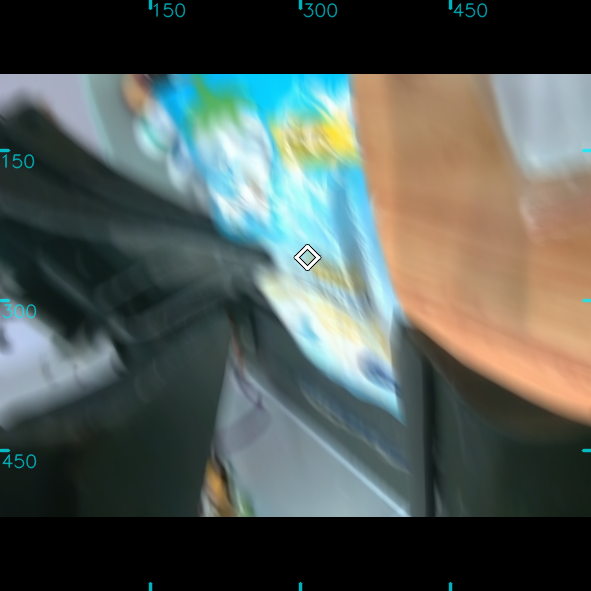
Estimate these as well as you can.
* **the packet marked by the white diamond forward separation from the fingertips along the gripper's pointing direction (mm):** 34
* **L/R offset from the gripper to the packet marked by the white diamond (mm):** 2 to the left
